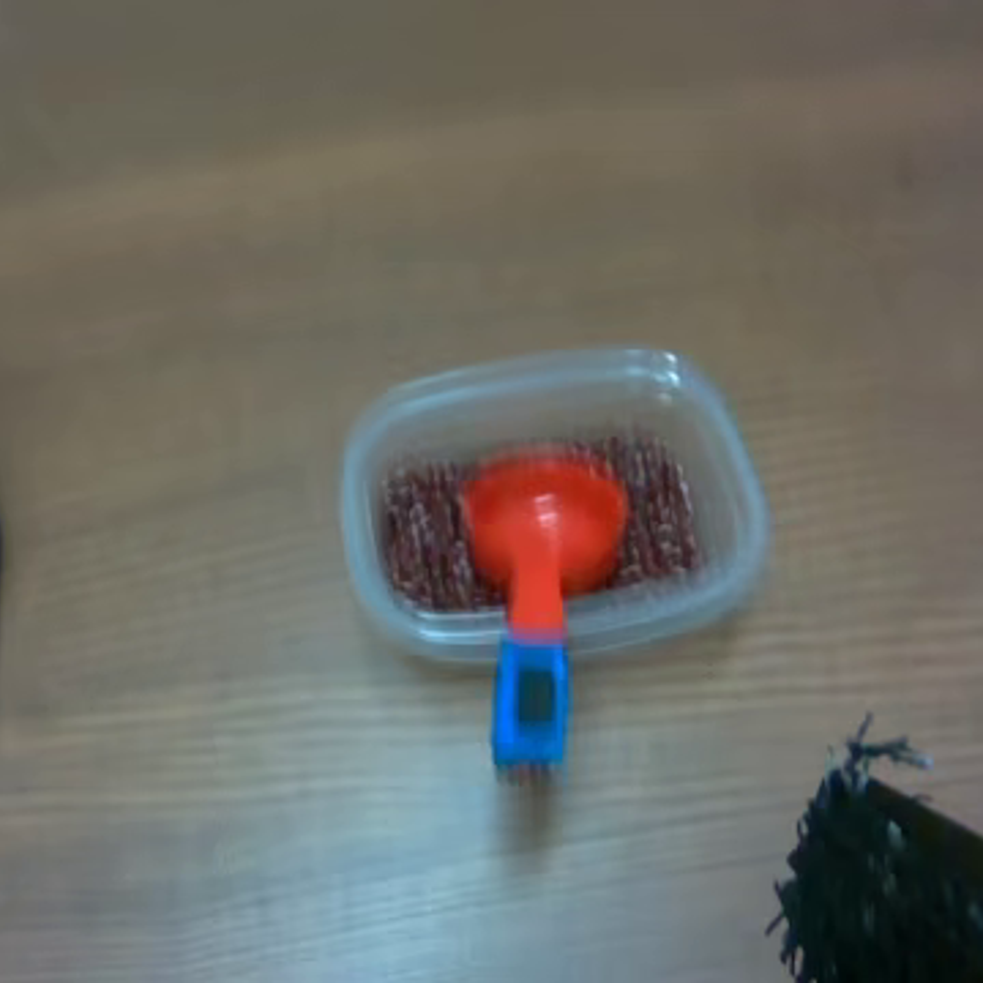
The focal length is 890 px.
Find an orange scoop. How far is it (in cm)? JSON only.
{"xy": [542, 501], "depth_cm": 38.8}
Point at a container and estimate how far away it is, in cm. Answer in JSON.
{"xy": [561, 394], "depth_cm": 38.0}
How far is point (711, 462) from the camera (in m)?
0.360
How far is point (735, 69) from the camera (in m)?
0.569
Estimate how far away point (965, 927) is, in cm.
7.1
